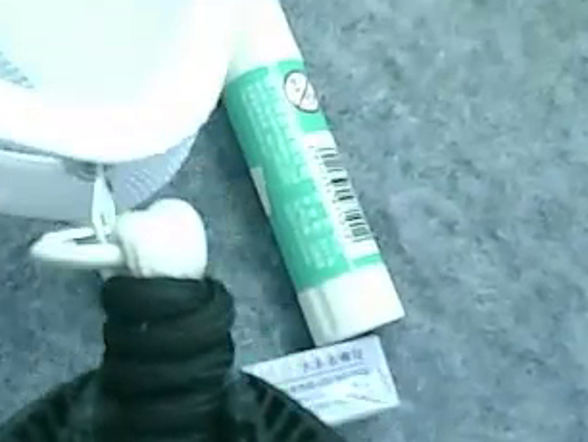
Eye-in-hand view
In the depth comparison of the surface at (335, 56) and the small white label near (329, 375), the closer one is the small white label near (329, 375).
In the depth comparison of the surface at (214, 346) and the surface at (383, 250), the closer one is the surface at (214, 346).
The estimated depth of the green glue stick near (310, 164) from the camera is 18.3 cm.
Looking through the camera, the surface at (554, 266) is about 20.2 cm away.
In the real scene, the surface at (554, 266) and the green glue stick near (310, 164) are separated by 6.2 cm, point to point.
